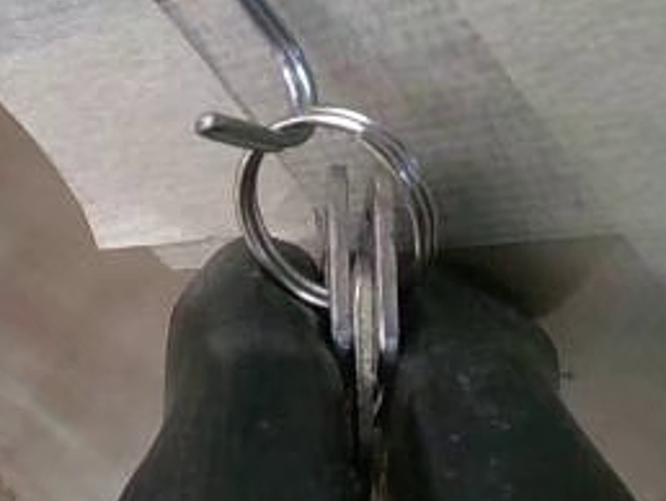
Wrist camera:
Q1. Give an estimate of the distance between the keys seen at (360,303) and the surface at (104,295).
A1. approx 2.3 inches

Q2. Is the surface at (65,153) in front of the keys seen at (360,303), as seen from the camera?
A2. no

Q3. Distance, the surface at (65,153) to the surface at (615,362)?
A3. That's roughly 2.5 inches.

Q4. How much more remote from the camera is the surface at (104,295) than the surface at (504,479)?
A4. About 2.6 inches.

